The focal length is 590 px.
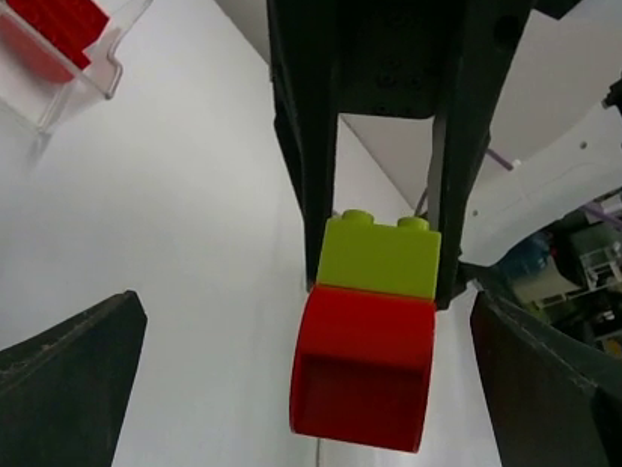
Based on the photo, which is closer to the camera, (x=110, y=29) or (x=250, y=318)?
(x=110, y=29)

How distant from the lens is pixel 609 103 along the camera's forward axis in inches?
18.18

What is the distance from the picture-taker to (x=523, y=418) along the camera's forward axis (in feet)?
0.356

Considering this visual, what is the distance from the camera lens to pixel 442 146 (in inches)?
6.76

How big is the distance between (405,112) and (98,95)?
0.233 m

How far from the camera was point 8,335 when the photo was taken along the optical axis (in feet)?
1.063

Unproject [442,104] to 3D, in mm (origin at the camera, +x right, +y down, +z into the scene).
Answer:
(40, -39, 179)

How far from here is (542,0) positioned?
0.263 m

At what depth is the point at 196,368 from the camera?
436 mm

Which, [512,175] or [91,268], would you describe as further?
[512,175]

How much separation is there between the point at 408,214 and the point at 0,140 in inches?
27.59

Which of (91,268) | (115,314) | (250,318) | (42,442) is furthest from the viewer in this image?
(250,318)

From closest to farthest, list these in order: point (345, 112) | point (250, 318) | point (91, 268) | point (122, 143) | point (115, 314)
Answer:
1. point (115, 314)
2. point (345, 112)
3. point (91, 268)
4. point (122, 143)
5. point (250, 318)

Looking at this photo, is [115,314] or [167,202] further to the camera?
[167,202]

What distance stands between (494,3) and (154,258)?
0.340 metres

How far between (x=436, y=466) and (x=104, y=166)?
1.738 feet

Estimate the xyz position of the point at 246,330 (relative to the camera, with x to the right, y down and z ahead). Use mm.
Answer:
(-55, 82, 503)

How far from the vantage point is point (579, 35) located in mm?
738

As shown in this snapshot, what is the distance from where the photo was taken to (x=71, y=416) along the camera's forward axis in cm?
11.1

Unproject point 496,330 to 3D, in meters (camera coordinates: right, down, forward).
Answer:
(0.040, 0.021, 0.125)

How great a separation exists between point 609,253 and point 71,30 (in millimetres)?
4398

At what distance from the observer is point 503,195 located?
1.760ft

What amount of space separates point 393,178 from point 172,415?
0.627 meters
